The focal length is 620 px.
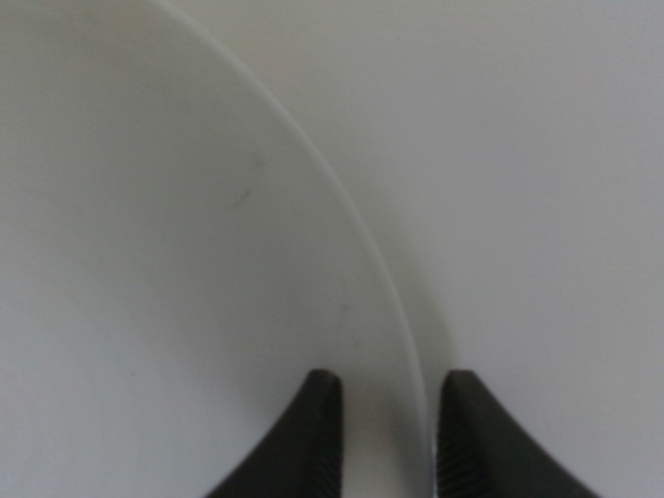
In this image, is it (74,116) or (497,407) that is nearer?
(497,407)

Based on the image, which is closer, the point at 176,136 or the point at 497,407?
the point at 497,407

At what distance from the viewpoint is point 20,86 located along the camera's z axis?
0.401 feet

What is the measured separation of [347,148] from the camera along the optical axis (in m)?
0.122

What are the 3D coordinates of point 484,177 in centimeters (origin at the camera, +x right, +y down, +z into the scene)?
(3.0, -1.4, 12.1)

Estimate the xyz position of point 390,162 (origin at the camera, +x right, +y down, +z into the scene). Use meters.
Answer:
(0.011, -0.017, 0.122)

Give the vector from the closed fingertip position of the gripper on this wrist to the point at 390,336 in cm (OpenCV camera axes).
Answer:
(0.1, -1.6, 0.2)

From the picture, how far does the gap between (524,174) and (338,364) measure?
0.170 ft

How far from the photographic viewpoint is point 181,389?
12.8 centimetres

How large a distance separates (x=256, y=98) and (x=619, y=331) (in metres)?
0.084

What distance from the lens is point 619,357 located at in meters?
0.123

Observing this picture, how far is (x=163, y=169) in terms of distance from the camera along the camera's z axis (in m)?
0.121

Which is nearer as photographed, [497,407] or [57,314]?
[497,407]

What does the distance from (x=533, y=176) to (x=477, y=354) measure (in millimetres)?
37

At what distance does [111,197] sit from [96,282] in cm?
1.8

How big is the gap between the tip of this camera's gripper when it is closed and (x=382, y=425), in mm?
4

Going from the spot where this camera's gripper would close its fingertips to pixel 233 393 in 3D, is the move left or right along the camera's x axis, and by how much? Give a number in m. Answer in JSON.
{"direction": "left", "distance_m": 0.030}

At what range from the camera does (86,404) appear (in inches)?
5.21

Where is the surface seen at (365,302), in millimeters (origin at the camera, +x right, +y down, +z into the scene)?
(7, 10, 120)

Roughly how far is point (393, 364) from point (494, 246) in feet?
0.100

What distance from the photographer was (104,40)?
0.119 m

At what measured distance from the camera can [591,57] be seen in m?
0.117

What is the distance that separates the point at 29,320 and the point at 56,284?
10 millimetres

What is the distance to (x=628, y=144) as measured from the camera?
118mm
